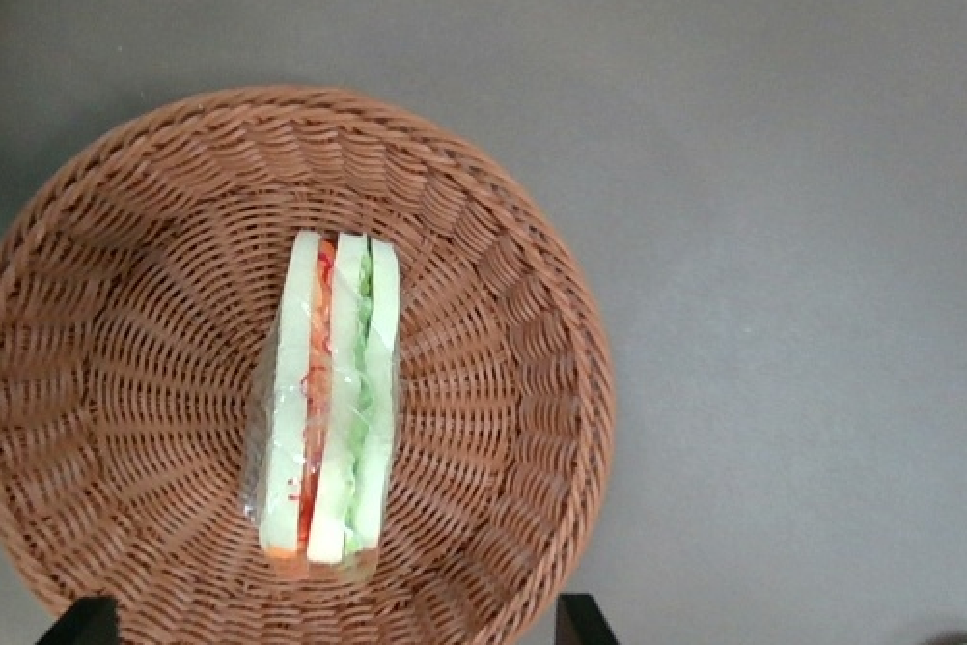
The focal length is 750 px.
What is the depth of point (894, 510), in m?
0.40
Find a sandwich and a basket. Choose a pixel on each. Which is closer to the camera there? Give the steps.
Sandwich: pixel (325, 468), depth ≈ 28.3 cm
Basket: pixel (124, 313), depth ≈ 36.7 cm
Depths: 28.3 < 36.7
Closer to the camera: sandwich
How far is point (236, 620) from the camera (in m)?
0.38
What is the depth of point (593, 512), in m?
0.34
